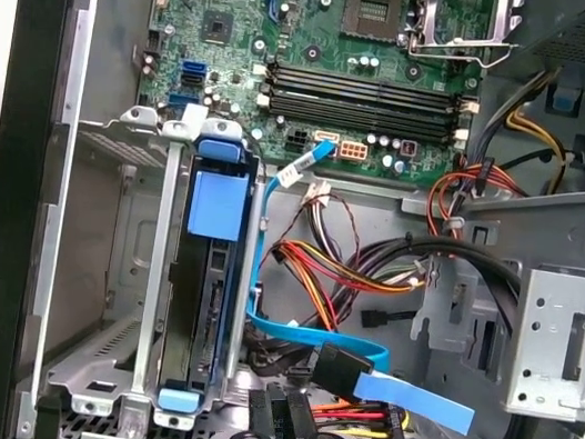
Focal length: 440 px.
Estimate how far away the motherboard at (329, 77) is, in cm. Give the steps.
Physical size ≈ 24.7 cm
Edge pixels: (142, 77), (480, 77)
Size in the image = 480 - 142 = 338 px
Distance from the camera = focal length · physical size / size in the image = 440 · 24.7 / 338 = 32.2 cm
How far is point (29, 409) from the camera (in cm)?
17.5
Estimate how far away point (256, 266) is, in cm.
25.6
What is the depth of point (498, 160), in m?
0.33
